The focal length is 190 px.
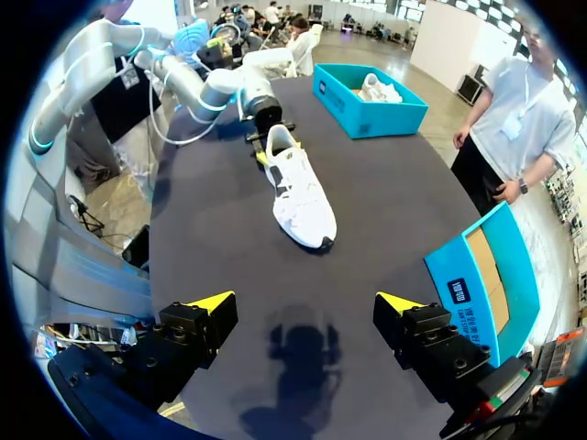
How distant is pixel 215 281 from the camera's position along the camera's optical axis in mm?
358

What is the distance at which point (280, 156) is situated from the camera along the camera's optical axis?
1.254 feet

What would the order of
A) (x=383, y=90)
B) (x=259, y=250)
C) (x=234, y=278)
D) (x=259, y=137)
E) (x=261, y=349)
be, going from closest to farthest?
(x=261, y=349)
(x=234, y=278)
(x=259, y=250)
(x=259, y=137)
(x=383, y=90)

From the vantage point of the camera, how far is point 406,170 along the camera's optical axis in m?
0.510

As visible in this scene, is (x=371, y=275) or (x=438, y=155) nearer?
(x=371, y=275)

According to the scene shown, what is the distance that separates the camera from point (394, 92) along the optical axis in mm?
548

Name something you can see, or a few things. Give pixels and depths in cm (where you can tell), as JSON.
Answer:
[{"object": "shoe", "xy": [298, 188], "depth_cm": 37.1}, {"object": "empty box", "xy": [477, 285]}]

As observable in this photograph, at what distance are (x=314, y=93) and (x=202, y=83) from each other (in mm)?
466

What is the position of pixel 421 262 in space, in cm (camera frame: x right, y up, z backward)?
(27.0, -8.7, -39.0)

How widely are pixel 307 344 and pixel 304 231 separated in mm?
217

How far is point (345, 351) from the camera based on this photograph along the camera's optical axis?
1.013 ft

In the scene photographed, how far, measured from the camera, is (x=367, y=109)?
1.496 ft

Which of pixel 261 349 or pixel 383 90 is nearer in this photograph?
pixel 261 349

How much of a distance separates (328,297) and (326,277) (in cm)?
4.1

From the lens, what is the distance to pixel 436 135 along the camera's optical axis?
6.116 ft

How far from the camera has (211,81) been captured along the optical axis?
1.193 feet

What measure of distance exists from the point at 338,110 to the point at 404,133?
25.9 cm

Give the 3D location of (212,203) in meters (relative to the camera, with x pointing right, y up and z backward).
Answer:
(-0.234, 0.054, -0.438)
